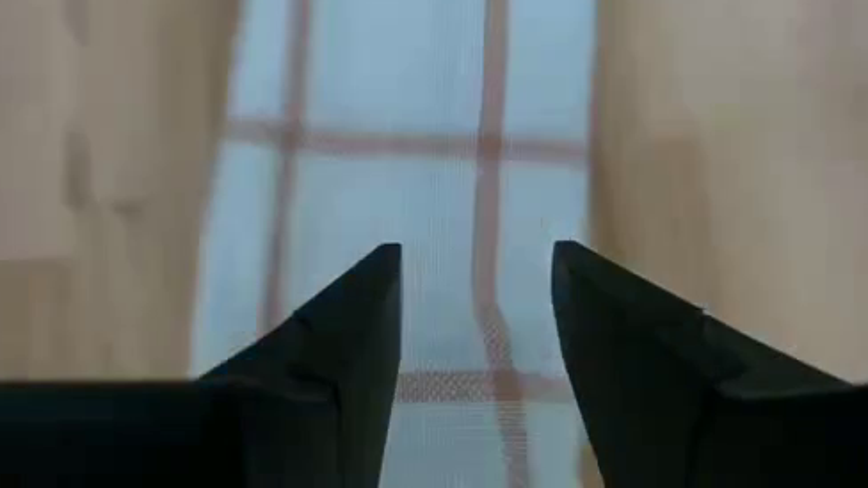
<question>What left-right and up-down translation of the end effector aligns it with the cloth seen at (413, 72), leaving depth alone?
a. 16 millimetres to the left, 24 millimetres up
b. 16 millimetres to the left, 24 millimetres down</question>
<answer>a</answer>
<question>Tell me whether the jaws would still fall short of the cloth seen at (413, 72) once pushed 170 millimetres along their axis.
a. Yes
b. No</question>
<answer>b</answer>
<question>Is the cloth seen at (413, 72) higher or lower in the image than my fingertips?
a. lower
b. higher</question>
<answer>b</answer>
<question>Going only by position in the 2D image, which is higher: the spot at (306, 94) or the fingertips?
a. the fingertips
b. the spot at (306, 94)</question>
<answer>b</answer>
